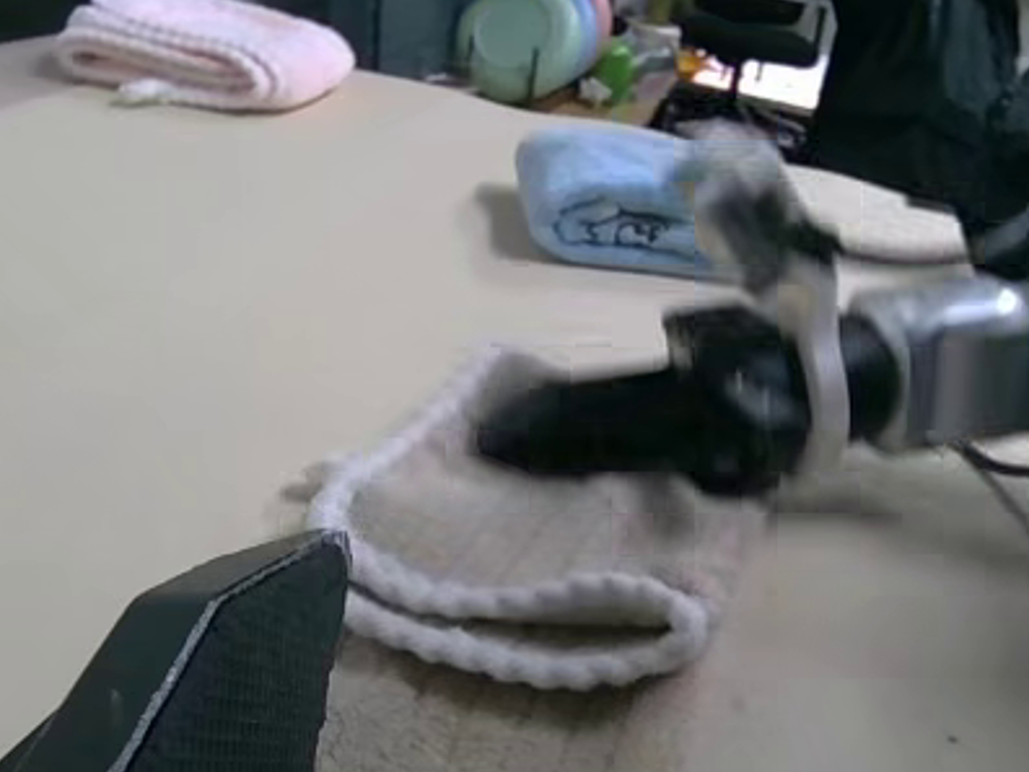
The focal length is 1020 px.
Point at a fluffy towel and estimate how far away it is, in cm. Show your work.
Location: (172, 45)
Edges: (59, 37), (353, 62)
Apparent size = √((353 − 59)² + (62 − 37)²) = 295 px
True size ≈ 19.1 cm
Depth = focal length × true size ÷ apparent size = 1020 × 19.1 ÷ 295 = 66.0 cm
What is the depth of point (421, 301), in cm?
46.1
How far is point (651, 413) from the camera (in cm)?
28.9
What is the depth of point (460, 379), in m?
0.379
